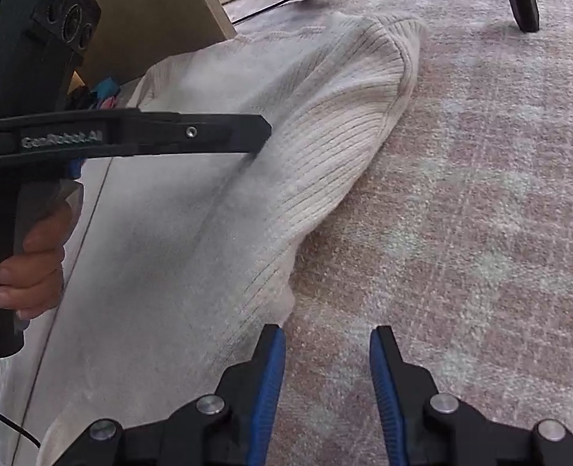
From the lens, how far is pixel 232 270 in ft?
0.536

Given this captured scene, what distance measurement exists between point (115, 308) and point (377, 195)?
0.194 m

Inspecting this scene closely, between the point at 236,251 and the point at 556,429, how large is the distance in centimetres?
14.0

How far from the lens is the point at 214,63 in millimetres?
336

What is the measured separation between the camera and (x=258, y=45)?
0.312 m

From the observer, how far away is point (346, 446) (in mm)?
117

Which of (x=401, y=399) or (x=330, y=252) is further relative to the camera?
(x=330, y=252)

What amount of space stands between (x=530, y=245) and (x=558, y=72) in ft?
0.322

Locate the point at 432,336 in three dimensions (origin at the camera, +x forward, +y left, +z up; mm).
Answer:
(119, -51, -37)

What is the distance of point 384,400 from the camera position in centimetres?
8.5

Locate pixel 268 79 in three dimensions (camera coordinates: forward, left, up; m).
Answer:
(0.247, 0.014, 0.109)

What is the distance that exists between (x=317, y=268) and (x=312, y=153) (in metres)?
0.050

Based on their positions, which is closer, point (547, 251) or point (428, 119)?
point (547, 251)

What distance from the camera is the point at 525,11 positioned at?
5.68 inches

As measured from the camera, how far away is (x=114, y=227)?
11.44 inches

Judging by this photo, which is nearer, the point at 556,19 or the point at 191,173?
the point at 556,19

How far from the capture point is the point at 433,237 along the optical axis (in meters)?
0.136
